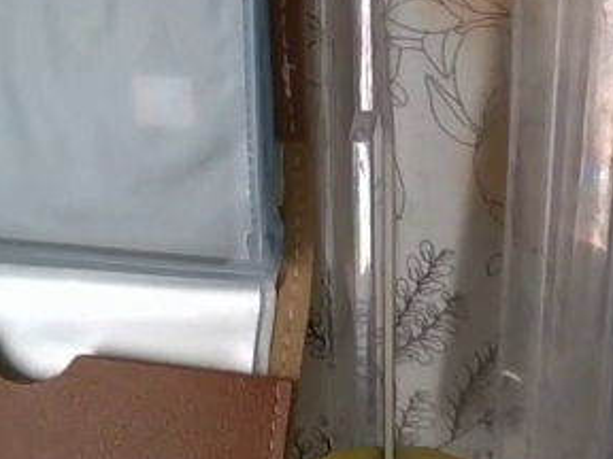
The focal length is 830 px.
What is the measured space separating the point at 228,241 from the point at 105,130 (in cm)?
2.8

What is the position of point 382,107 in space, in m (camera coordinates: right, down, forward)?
(0.013, -0.021, 0.140)

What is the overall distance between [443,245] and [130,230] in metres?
0.055

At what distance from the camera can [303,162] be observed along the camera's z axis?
0.482 feet

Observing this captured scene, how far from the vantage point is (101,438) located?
15.6 centimetres

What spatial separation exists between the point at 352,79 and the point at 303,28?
0.039 ft

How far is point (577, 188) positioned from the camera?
13.3 centimetres

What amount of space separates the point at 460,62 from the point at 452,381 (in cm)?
5.9

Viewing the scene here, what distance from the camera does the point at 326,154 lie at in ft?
0.479

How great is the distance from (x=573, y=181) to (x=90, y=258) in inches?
3.37

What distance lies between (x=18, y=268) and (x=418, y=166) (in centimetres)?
7.7

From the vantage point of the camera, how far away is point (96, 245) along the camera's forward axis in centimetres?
15.2

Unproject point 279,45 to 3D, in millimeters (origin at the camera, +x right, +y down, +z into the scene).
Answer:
(-4, -31, 138)

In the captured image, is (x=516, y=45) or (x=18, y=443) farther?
(x=18, y=443)

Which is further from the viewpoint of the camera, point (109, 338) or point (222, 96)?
point (109, 338)

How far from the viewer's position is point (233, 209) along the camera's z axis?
14.0cm

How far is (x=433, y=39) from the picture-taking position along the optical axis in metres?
0.132

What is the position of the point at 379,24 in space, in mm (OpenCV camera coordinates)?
(12, -34, 135)

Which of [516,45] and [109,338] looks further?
[109,338]

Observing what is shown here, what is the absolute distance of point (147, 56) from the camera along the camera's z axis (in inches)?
5.39

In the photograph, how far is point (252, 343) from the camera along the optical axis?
152mm
